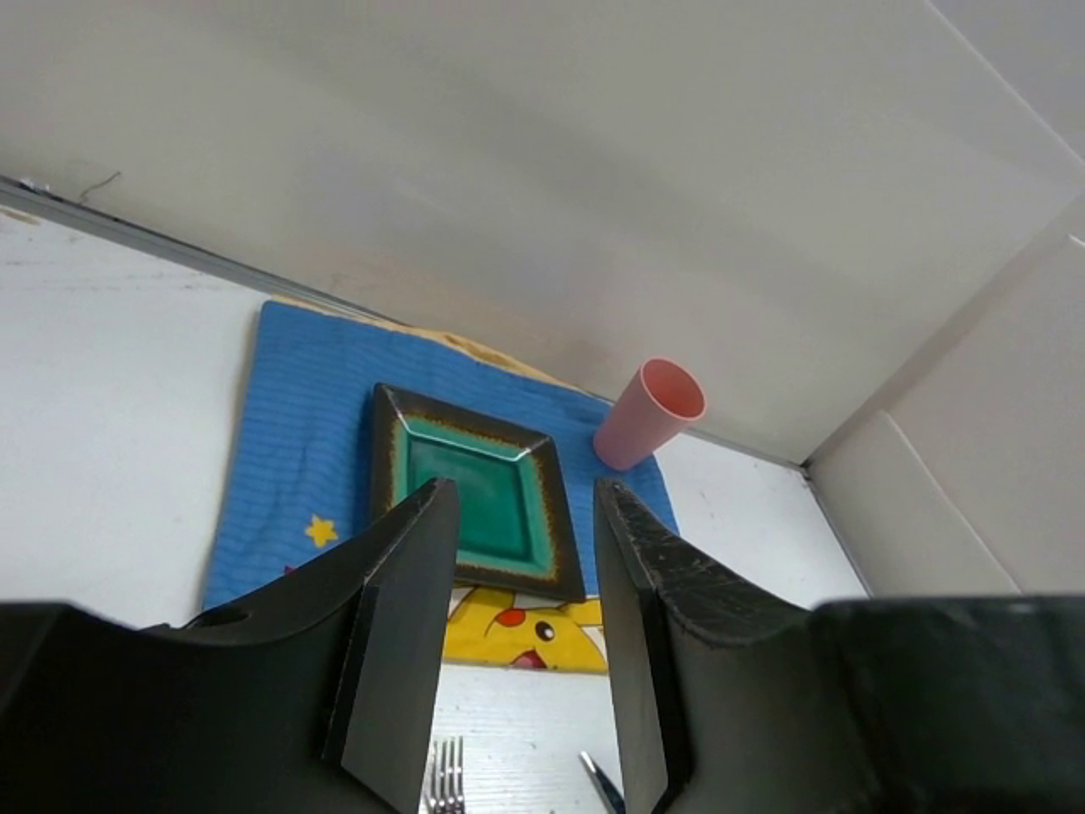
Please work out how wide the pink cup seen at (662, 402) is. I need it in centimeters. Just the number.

7.1

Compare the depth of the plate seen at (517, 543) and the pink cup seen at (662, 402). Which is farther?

pink cup

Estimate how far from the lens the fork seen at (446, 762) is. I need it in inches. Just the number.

17.7

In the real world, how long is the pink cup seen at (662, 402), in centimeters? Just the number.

14.1

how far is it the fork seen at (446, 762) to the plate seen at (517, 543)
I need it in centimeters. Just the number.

20.6

